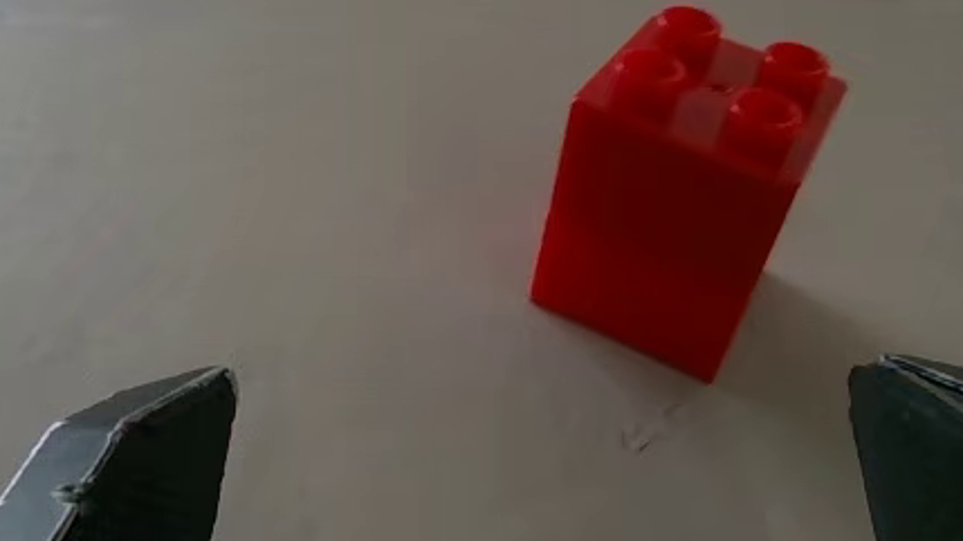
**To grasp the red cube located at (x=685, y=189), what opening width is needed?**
3.3 centimeters

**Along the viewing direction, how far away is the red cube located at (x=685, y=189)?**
12.7 centimeters

